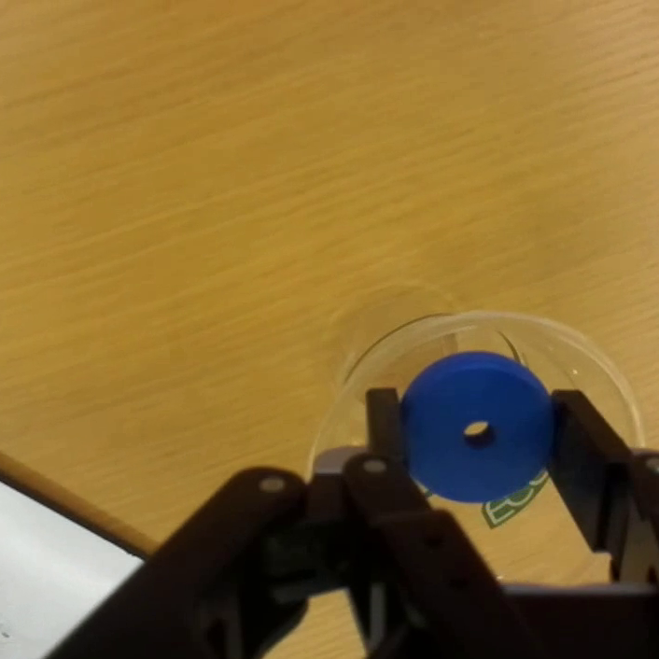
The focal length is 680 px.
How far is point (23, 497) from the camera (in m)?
0.275
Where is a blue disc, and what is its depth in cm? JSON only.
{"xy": [476, 407], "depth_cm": 16.1}
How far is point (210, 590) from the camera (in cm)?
9.3
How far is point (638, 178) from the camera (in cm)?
27.9
